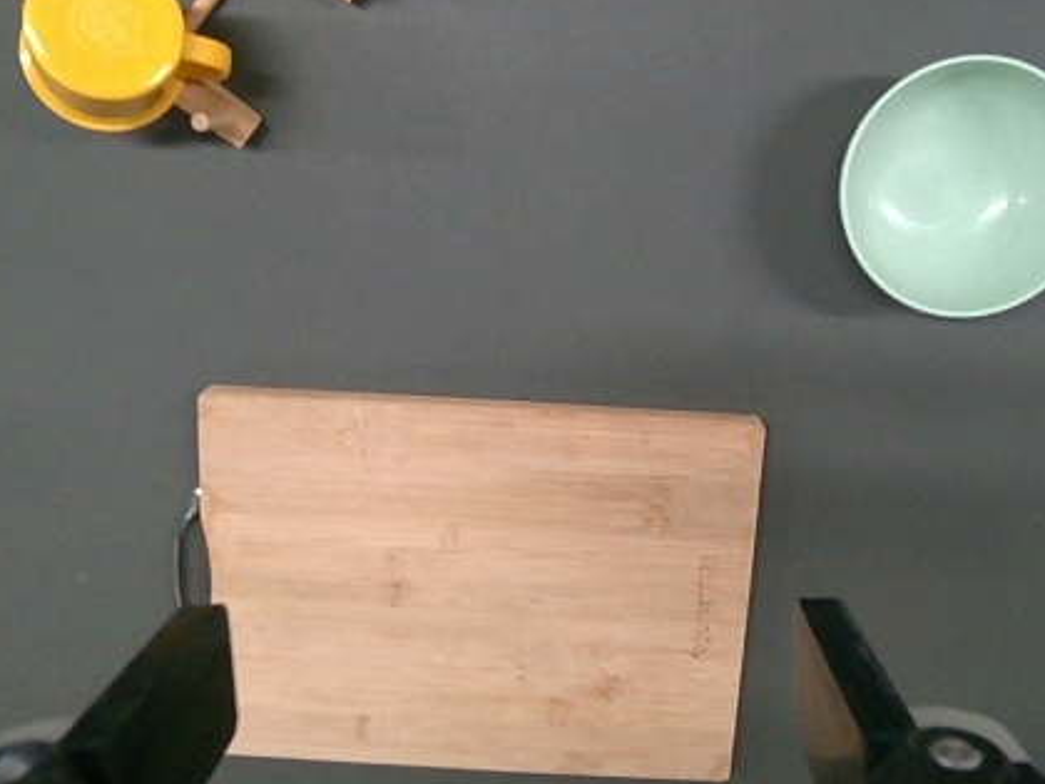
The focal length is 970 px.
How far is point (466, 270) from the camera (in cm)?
55.7
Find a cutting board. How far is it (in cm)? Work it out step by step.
Position in the image: (478, 586)
Endpoints: (213, 570), (747, 599)
Apparent size = sqrt((747 - 213)^2 + (599 - 570)^2) = 535 px
True size ≈ 32.3 cm
Depth = focal length * true size / apparent size = 970 * 32.3 / 535 = 58.6 cm
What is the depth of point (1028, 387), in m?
0.569
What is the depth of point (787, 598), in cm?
59.5
